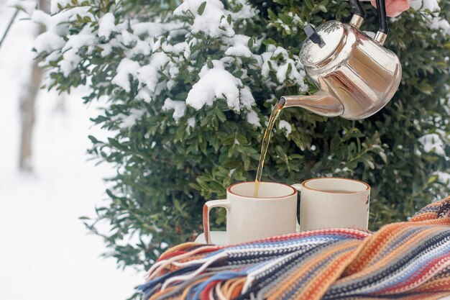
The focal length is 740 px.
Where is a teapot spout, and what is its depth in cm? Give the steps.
Pixel: (314, 103)
Endpoints: (278, 101), (343, 106)
Apparent size = sqrt((343 - 278)^2 + (106 - 101)^2) = 65 px
Physical size: about 8.2 cm
Distance from the camera = focal length * physical size / apparent size = 740 * 8.2 / 65 = 93.4 cm
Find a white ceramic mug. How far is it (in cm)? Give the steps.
Pixel: (255, 211)
Endpoints: (203, 220), (296, 204)
Apparent size = sqrt((296 - 203)^2 + (220 - 204)^2) = 94 px
Physical size: about 11.2 cm
Distance from the camera = focal length * physical size / apparent size = 740 * 11.2 / 94 = 88.2 cm
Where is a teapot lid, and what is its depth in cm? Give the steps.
Pixel: (328, 40)
Endpoints: (303, 65), (341, 23)
Apparent size = sqrt((341 - 303)^2 + (65 - 23)^2) = 57 px
Physical size: about 6.9 cm
Distance from the camera = focal length * physical size / apparent size = 740 * 6.9 / 57 = 89.6 cm
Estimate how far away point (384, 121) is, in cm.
123.6
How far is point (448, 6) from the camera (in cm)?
125.4
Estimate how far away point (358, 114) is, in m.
0.949
